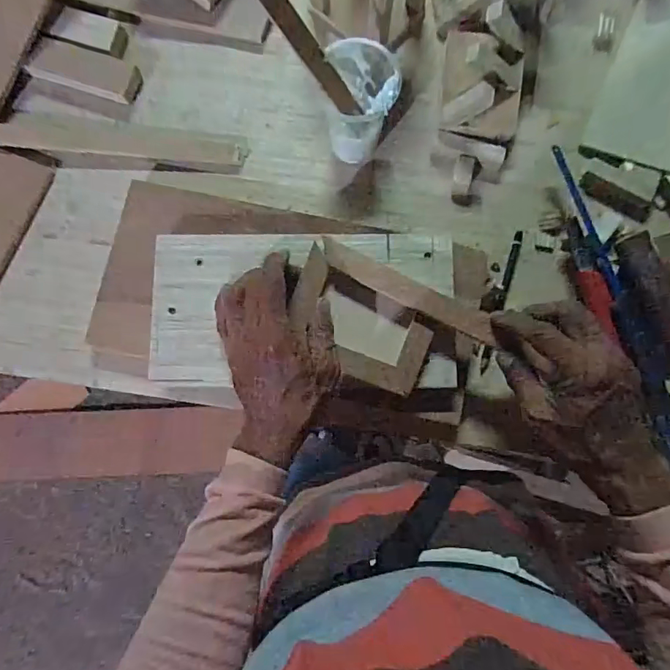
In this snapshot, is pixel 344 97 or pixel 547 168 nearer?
pixel 344 97

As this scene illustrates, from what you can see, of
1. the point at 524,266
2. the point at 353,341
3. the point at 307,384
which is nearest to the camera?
the point at 307,384

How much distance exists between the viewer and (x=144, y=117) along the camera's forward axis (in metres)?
0.475

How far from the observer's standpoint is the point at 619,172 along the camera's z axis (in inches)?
17.71

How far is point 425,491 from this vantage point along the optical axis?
1.351ft

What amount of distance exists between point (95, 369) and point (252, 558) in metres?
0.238

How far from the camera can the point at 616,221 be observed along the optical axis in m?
0.445

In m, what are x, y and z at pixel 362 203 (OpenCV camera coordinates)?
(0.027, -0.128, 0.462)

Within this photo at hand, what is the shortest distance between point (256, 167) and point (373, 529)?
35.2 centimetres

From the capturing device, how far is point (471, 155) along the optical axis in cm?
45.2

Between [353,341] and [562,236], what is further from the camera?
[562,236]

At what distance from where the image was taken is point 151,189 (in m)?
0.454

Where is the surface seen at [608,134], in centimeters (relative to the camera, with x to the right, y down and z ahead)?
(27.2, -19.9, 46.8)

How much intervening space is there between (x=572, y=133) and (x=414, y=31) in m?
0.191

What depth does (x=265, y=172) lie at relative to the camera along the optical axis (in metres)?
0.472

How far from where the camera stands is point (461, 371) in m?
0.406

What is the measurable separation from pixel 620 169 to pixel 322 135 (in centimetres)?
29.2

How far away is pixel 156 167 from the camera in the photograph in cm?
47.0

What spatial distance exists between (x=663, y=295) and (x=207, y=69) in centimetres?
48.7

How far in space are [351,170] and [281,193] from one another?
7.3 centimetres

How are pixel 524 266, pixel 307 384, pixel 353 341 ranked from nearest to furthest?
pixel 307 384 → pixel 353 341 → pixel 524 266

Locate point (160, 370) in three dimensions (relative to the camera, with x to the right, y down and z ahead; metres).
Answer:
(-0.152, 0.031, 0.410)

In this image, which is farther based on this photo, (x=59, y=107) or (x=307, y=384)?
(x=59, y=107)
